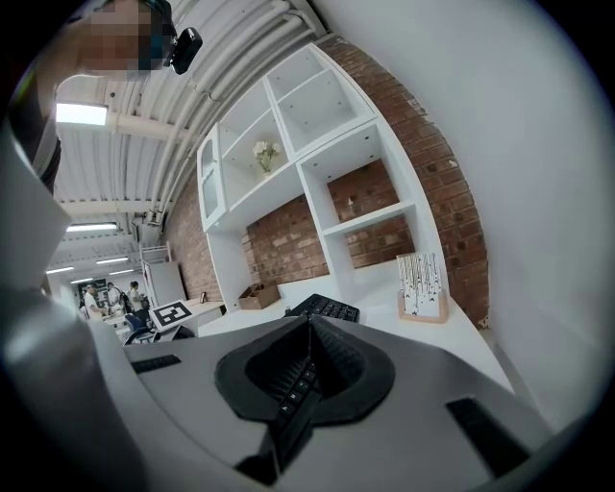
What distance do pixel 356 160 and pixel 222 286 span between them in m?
0.940

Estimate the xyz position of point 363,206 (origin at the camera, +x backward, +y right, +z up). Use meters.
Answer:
(-0.639, 0.255, 0.182)

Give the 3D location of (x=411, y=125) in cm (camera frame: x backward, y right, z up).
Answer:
(-47.7, 48.2, 56.1)

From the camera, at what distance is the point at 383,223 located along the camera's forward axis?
602mm

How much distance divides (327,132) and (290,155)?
1.093ft

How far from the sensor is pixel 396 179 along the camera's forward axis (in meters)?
0.399

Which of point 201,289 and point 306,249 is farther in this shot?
point 201,289

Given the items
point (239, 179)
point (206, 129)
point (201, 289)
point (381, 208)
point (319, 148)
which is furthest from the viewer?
point (201, 289)

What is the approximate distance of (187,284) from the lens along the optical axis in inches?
79.92

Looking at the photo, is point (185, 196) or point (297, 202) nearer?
point (297, 202)

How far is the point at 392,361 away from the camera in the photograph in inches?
1.88

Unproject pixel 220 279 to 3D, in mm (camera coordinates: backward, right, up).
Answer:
(-773, -524, -202)

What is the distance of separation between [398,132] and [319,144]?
0.462 meters

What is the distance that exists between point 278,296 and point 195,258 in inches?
63.11

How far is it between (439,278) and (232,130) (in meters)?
1.244

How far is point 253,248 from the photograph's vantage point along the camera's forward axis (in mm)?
1038

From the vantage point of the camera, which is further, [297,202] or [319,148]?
[297,202]

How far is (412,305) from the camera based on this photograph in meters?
0.263

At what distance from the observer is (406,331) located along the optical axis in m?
0.233

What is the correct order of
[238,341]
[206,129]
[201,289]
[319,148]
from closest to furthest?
[238,341] → [319,148] → [206,129] → [201,289]

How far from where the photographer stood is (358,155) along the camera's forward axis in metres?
0.458

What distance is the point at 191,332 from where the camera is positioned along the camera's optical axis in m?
0.160

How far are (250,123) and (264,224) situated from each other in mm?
689
